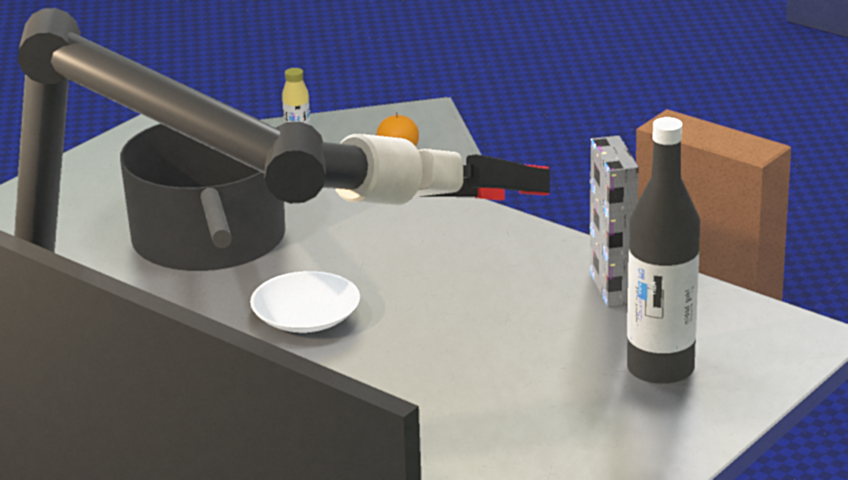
viewer distance to the bowl at x=305, y=301: 2.59 m
Distance (pixel x=158, y=217, pixel x=42, y=143): 0.59 m
depth to the box at x=611, y=216: 2.51 m
the pot at x=187, y=213 depth (from camera): 2.63 m
the bottle at x=663, y=268 z distance from camera: 2.35 m
camera-to-pixel x=379, y=427 distance: 1.78 m
sensor-to-pixel x=603, y=445 distance: 2.32 m
Euclidean the box at x=611, y=216–the pot at x=187, y=213: 0.51 m
